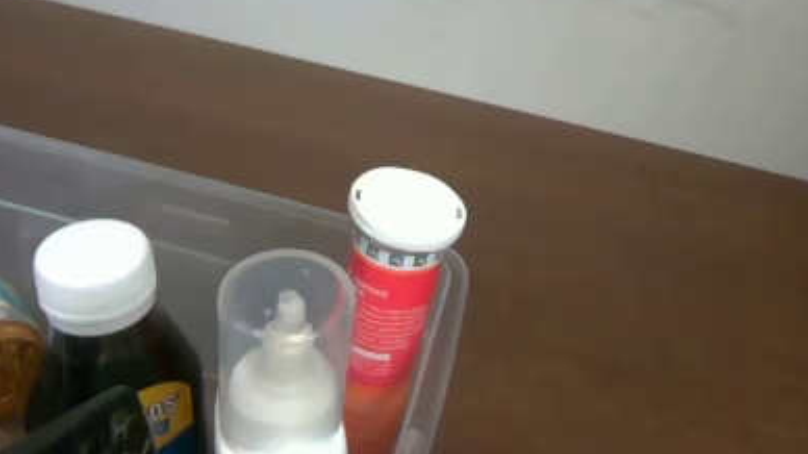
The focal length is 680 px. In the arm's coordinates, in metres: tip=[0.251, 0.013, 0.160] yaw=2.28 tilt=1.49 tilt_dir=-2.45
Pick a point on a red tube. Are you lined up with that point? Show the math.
Red tube: at (394, 315)
Going straight down, the gripper lands: below the image
Offset right in the image ≈ -0.011 m
Offset up in the image ≈ 0.091 m
Image right, in the arm's axes = (cos(yaw), sin(yaw)) = (cos(2.28), sin(2.28)) = (-0.651, 0.759)
Image up, in the arm's axes = (-sin(yaw), cos(yaw)) = (-0.759, -0.651)
Move = offset right × image right + offset up × image up = -0.011 × (-0.651, 0.759) + 0.091 × (-0.759, -0.651) = (-0.062, -0.068) m
Goal = tip + move = (0.251, 0.013) + (-0.062, -0.068) = (0.189, -0.055) m
Distance to move = √((-0.062)² + (-0.068)²) = 0.092 m
Lined up (within 0.02 m)? 0.092 ≥ 0.02, so no
